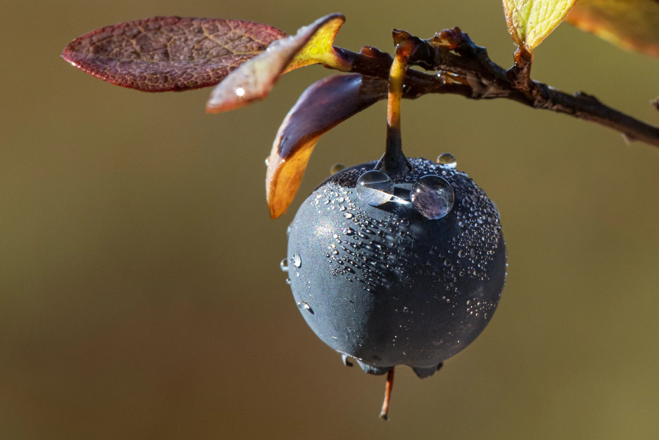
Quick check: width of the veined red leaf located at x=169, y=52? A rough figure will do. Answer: around 3 millimeters
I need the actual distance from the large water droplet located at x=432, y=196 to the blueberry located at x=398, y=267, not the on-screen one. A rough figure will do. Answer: around 3 millimeters
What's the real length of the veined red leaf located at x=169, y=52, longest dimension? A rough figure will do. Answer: around 10 millimeters
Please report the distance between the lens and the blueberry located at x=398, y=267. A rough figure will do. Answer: around 37 millimeters
